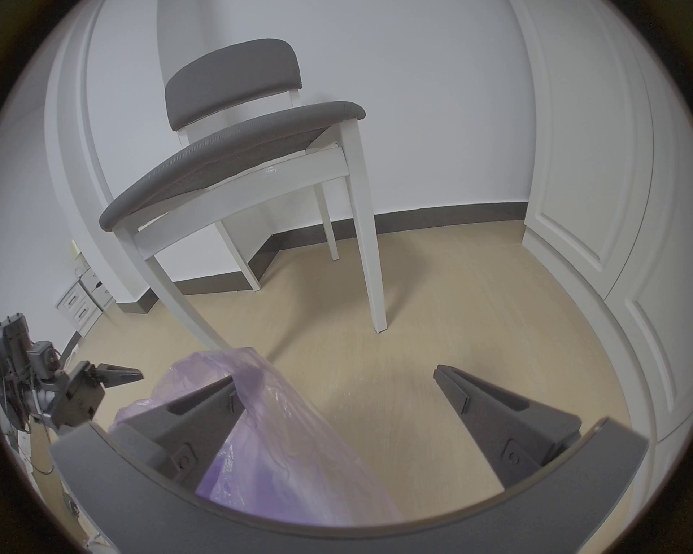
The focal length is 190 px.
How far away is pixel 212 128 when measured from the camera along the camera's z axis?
43.8 centimetres

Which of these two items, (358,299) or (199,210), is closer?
(199,210)

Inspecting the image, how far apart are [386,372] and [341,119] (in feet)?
1.383

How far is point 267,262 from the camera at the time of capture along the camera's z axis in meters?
0.787

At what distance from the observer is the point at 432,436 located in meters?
0.239

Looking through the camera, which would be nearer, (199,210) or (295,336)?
(199,210)

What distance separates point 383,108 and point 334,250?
0.547 metres

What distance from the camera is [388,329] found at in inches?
17.01

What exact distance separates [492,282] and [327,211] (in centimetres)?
56.0

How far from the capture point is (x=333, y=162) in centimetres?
20.8

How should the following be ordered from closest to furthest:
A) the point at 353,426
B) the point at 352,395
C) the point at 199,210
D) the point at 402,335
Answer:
the point at 199,210 < the point at 353,426 < the point at 352,395 < the point at 402,335

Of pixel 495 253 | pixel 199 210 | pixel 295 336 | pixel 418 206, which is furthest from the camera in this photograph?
pixel 418 206

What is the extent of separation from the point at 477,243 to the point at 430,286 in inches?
12.20

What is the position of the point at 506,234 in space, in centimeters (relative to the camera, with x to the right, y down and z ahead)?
(66.3, -17.8, 61.2)

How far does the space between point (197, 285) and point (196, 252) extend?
0.199 metres

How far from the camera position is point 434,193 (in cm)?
67.6

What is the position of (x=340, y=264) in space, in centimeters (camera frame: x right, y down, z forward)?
(-1.8, -4.9, 68.1)

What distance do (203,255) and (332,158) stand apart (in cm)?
67.2

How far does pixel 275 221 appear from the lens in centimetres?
79.9

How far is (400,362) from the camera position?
1.193ft

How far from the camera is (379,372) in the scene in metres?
0.358

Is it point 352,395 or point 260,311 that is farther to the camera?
point 260,311

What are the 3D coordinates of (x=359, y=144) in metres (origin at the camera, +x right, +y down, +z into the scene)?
(0.017, -0.167, 0.203)
